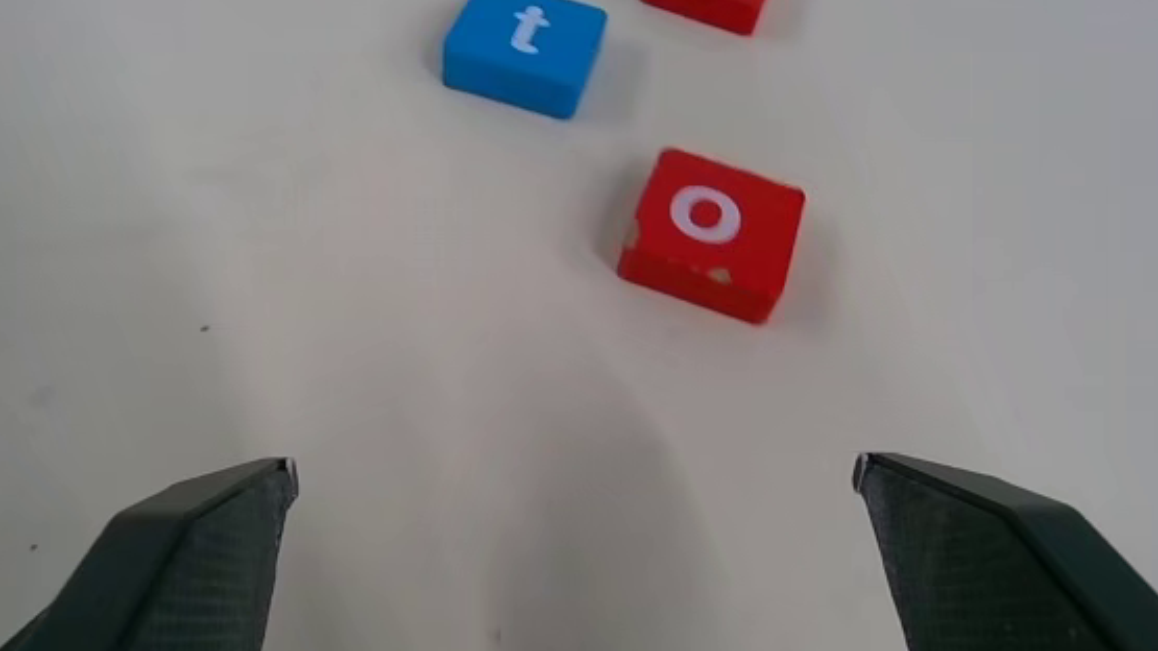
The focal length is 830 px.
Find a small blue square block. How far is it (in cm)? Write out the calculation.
Position in the image: (520, 44)
Edges: (453, 27), (592, 65)
Apparent span = sqrt((592 - 453)^2 + (65 - 27)^2) = 144 px
Physical span ≈ 3.3 cm
Distance from the camera = focal length * physical span / apparent span = 830 * 3.3 / 144 = 19.0 cm
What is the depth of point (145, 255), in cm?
16.1
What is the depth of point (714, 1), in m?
0.21
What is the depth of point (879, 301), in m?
0.18
